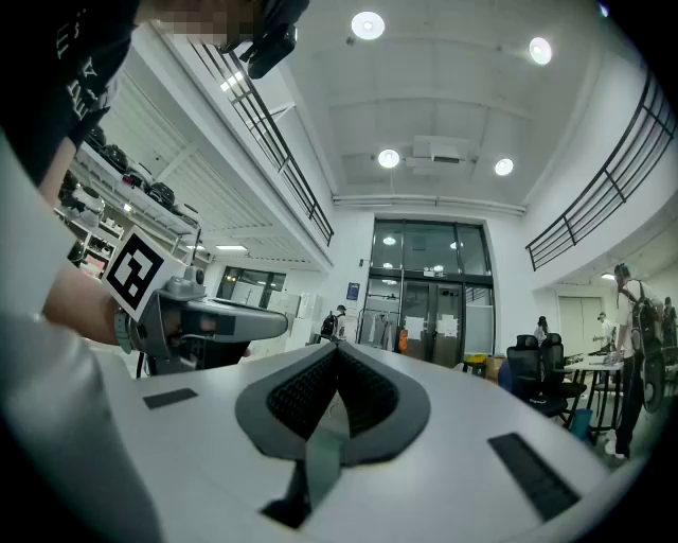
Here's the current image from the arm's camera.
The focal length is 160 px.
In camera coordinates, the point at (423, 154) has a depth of 347 cm.
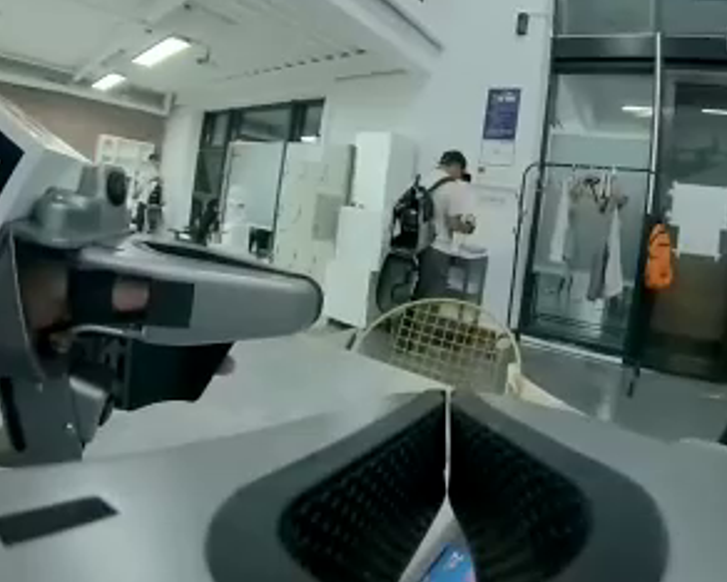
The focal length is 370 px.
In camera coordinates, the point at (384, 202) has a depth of 323 cm.
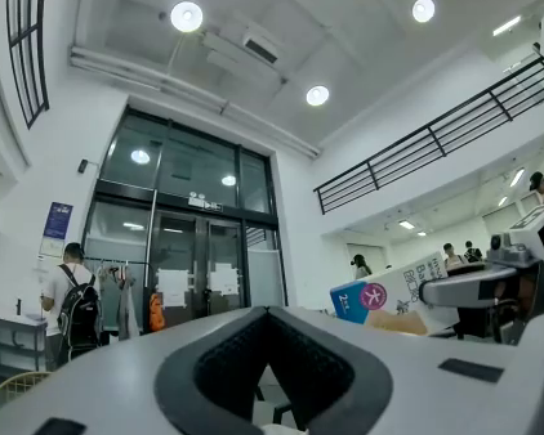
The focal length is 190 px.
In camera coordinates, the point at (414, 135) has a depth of 351 cm.
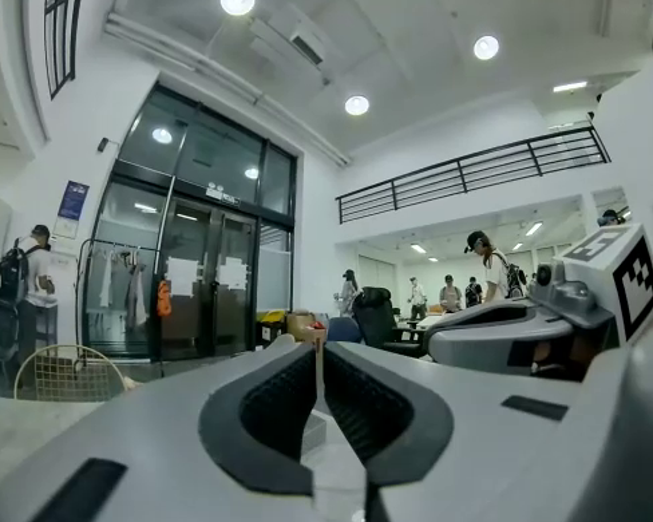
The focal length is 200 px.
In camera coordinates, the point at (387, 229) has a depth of 459 cm.
